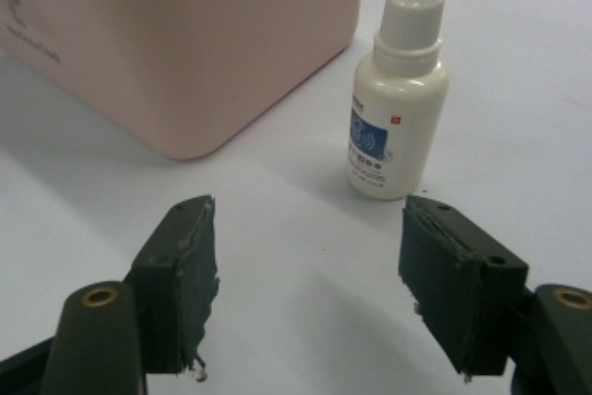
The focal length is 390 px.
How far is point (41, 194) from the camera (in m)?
0.178
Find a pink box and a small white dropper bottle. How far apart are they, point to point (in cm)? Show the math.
Pink box: at (166, 50), depth ≈ 13.5 cm
Small white dropper bottle: at (393, 104), depth ≈ 12.2 cm
Offset in the image plane ≈ 7.9 cm
Depth offset = 13.5 − 12.2 = 1.3 cm
Straight-line distance = √(offset in the image plane² + depth offset²) = √(7.9² + 1.3²) = 8.0 cm
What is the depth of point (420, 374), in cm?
11.6
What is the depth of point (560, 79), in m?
0.198
